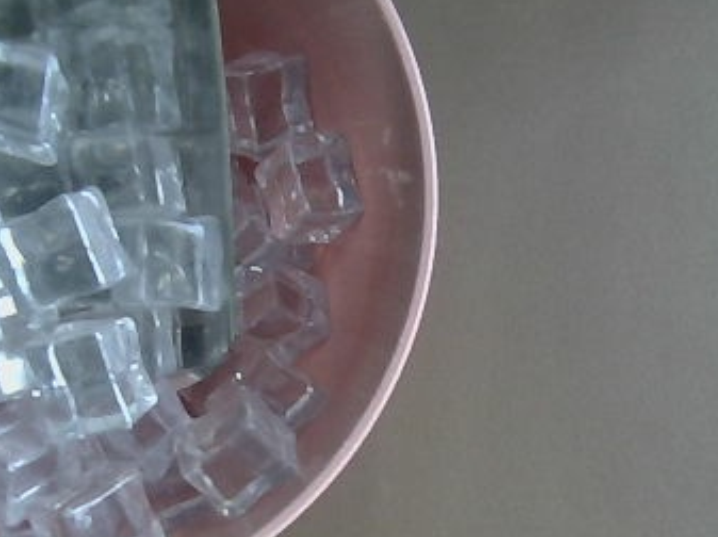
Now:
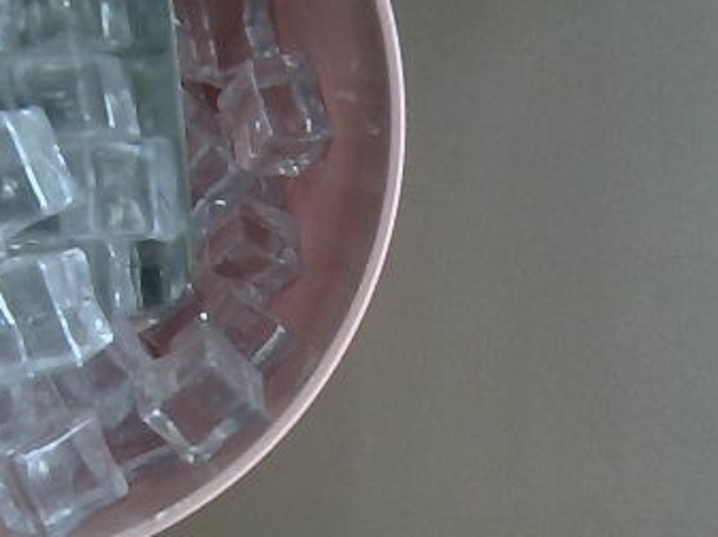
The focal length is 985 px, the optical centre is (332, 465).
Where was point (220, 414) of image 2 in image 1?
[255, 471]
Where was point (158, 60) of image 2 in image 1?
[207, 140]
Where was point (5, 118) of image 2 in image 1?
[68, 200]
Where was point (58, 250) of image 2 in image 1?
[109, 318]
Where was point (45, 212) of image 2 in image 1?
[102, 286]
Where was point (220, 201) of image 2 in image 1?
[256, 267]
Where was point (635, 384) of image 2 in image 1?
[641, 439]
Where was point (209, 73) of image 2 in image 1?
[247, 146]
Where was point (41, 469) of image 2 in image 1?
[87, 522]
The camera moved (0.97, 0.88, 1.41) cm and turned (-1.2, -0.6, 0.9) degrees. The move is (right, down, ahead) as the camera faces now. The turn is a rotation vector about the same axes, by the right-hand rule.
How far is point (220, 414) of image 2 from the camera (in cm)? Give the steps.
In image 1: (255, 471)
Lens distortion: small
With the camera's turn undone = (255, 471) rotated by (1.2, 0.6, -0.9) degrees = (265, 452)
Disparity in x = 265 - 220 = 45 px
Pixels from centre = 265 - 332 = -67 px
Depth = (focal length × move right - pixels from centre × move ahead) / disparity = (985 × 0.97 - (-67) × 1.41) / 45 = (955.45 - (-94.47)) / 45 = 1049.92 / 45 = 23.3 cm
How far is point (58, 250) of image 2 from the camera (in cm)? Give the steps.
In image 1: (109, 318)
Lens distortion: small
With the camera's turn undone = (109, 318) rotated by (1.2, 0.6, -0.9) degrees = (117, 301)
Disparity in x = 117 - 58 = 59 px
Pixels from centre = 117 - 332 = -215 px
Depth = (focal length × move right - pixels from centre × move ahead) / disparity = (985 × 0.97 - (-215) × 1.41) / 59 = (955.45 - (-303.15)) / 59 = 1258.6 / 59 = 21.3 cm
